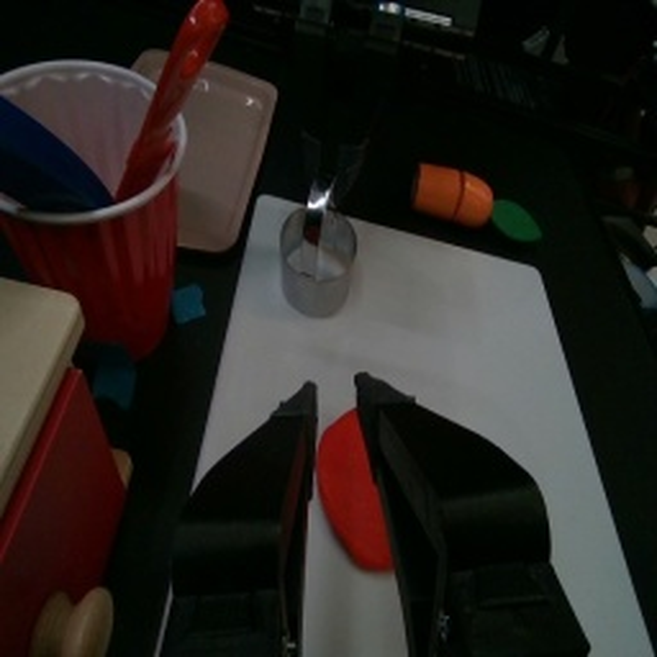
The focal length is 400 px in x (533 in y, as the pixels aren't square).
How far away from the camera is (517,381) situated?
11.97 inches

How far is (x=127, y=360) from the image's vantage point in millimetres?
242

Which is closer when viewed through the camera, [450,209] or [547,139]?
[450,209]

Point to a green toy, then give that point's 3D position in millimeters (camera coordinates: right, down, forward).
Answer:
[519,221], at (187, -79, 391)

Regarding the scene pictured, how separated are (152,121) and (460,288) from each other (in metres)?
0.262

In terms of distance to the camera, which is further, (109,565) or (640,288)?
(640,288)

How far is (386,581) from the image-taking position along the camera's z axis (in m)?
0.218

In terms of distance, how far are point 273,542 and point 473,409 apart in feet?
0.794

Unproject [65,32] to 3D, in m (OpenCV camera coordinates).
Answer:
(-0.280, -0.237, 0.422)

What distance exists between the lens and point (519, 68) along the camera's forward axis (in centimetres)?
59.8

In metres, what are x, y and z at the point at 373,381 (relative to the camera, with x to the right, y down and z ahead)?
(0.015, 0.013, 0.134)

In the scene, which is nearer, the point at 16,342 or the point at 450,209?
the point at 16,342

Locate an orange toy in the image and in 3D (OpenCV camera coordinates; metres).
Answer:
[455,191], at (0.115, -0.094, 0.363)

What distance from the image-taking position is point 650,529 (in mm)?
263

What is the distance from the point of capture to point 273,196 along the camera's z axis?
0.356m

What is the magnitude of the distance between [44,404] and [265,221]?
231mm

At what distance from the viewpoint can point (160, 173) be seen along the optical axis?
197 mm

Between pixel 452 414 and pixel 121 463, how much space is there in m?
0.207

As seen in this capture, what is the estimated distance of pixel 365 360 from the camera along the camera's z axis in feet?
0.943
